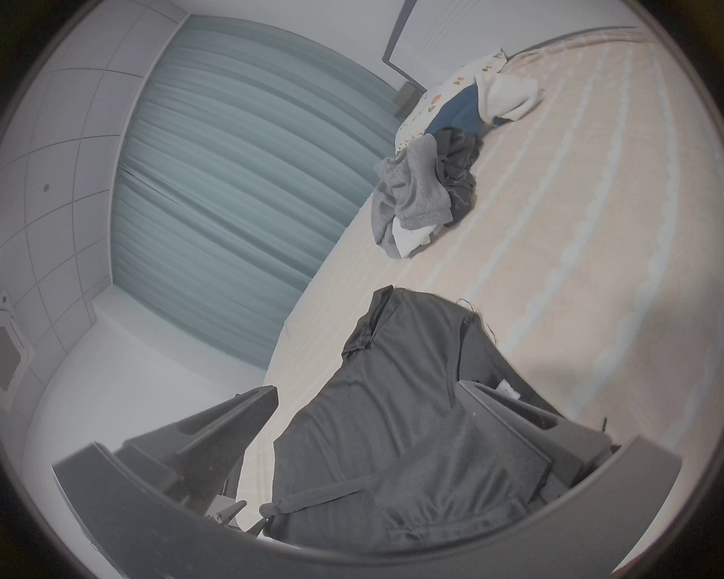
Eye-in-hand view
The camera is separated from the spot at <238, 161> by 47 in.
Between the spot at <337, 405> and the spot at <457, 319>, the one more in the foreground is the spot at <457, 319>.
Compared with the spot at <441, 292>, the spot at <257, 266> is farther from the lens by 56 in.
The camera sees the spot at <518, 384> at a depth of 5 in.
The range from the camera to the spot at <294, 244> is 63 in.
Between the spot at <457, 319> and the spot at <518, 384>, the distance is 4 in.
